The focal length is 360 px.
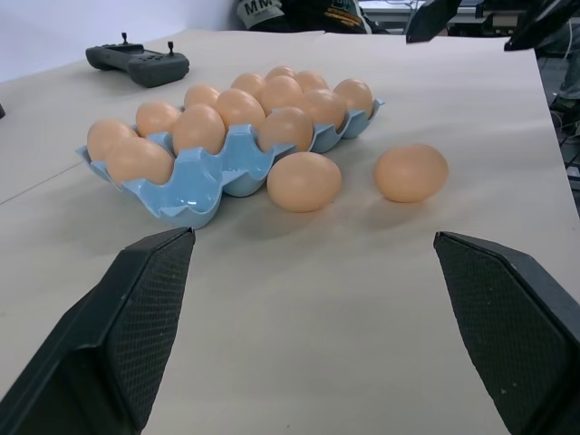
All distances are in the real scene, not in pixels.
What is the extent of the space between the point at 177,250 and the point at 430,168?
18.3 cm

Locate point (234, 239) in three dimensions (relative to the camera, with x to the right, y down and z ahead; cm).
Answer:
(-3.3, 1.3, 22.1)

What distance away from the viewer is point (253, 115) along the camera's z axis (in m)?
0.283

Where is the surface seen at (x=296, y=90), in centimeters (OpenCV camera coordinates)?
(0.9, -11.5, 31.6)

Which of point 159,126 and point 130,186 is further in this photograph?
point 159,126

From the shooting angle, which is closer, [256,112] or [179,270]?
[179,270]

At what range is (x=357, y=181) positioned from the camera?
0.270 m

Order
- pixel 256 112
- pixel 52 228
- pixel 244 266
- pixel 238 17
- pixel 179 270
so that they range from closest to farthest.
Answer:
pixel 179 270, pixel 244 266, pixel 52 228, pixel 256 112, pixel 238 17

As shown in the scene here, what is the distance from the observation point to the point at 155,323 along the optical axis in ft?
0.243

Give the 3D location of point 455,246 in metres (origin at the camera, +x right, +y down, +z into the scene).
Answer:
(0.044, 0.007, 0.091)

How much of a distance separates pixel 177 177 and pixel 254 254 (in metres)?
0.077

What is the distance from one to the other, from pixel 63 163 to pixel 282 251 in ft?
0.790

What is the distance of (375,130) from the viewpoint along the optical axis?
34.3 centimetres

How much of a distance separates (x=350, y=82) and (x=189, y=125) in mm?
152

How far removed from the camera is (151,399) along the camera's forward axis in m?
0.073

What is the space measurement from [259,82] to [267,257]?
201mm

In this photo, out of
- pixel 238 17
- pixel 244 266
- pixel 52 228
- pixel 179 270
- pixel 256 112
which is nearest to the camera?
pixel 179 270

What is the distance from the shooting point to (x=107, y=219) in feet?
0.805

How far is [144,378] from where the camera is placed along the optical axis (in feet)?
0.227

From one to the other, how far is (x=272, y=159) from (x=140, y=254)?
175 millimetres

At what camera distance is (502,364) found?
0.233 ft

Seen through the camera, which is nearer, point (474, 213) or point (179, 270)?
point (179, 270)

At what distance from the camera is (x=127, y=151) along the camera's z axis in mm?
230
